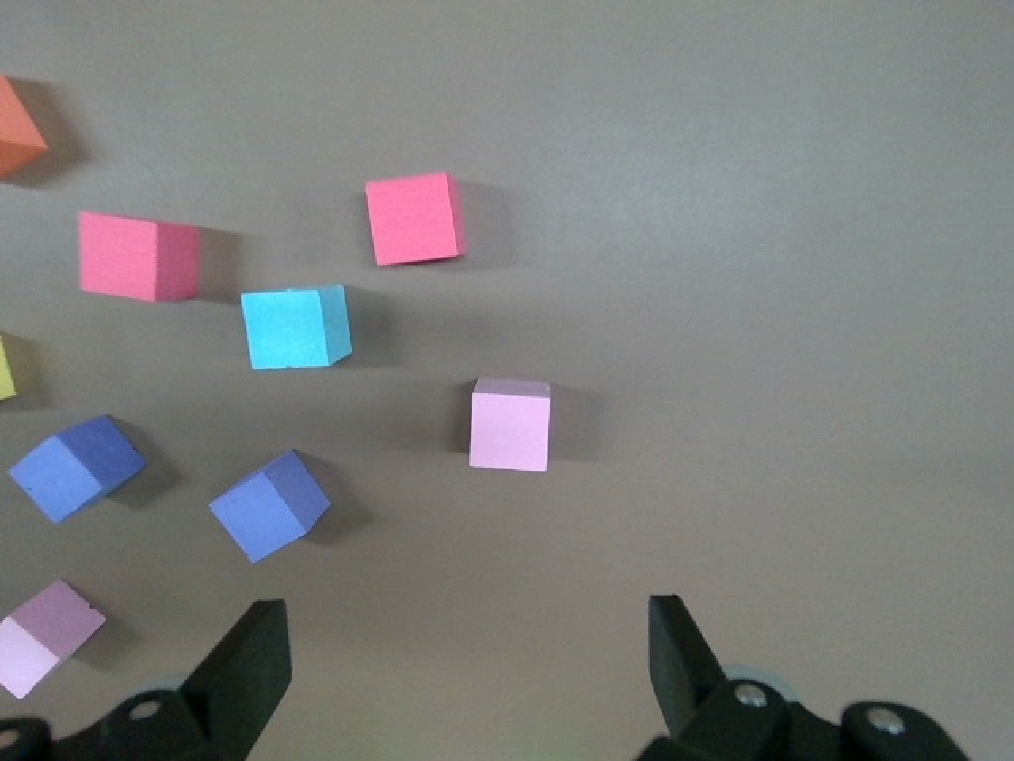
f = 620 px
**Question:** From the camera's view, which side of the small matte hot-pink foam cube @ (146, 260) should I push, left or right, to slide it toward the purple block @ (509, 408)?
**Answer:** left

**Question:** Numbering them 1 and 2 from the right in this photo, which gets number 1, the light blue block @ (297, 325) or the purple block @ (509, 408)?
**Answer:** the purple block

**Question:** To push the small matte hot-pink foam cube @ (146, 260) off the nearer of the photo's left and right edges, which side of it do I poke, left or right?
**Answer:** right

